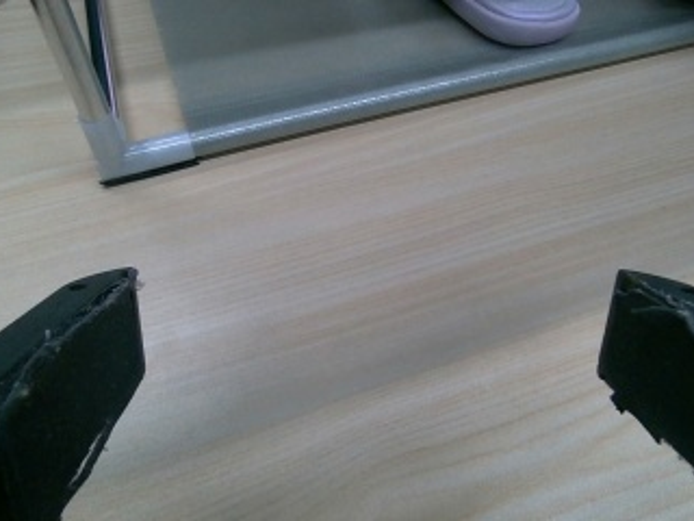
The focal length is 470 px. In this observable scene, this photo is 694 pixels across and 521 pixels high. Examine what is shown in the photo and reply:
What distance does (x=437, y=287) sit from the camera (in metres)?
0.16

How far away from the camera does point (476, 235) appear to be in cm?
17.0

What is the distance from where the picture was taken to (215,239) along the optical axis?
0.16 m

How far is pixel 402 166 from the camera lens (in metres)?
0.19

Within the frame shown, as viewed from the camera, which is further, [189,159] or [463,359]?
[189,159]

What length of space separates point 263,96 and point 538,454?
0.17m

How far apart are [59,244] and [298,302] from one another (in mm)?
87

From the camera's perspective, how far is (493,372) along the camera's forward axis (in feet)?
0.46

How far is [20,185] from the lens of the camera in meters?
0.17

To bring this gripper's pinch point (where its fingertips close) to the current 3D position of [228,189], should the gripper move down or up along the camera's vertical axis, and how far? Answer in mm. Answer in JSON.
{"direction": "up", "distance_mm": 34}

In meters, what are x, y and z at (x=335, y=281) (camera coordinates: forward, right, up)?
(0.156, -0.004, -0.007)

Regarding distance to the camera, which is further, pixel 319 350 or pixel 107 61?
pixel 107 61

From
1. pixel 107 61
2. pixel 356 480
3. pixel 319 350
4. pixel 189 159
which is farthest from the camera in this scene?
pixel 107 61

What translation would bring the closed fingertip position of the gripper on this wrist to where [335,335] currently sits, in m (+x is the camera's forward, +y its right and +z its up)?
(0.031, -0.009, -0.015)

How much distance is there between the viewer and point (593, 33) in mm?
241

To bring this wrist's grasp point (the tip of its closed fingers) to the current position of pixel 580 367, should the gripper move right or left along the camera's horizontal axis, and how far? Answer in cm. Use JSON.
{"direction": "right", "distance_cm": 6.4}

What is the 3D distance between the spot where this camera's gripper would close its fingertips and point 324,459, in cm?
4.7

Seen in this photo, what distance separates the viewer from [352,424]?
0.425 feet

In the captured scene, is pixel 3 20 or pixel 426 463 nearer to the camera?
pixel 426 463

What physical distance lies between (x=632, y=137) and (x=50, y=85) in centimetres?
25.9

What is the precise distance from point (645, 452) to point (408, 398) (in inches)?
2.53

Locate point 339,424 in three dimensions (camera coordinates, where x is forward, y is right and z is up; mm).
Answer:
(129, -2, -45)

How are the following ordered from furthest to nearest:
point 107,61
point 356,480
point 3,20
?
point 3,20 > point 107,61 > point 356,480

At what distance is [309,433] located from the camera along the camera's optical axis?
12.8 cm

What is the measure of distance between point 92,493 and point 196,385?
0.04m

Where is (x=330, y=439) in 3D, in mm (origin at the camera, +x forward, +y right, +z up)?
(127, -5, -48)

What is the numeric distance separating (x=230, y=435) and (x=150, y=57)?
18.6 centimetres
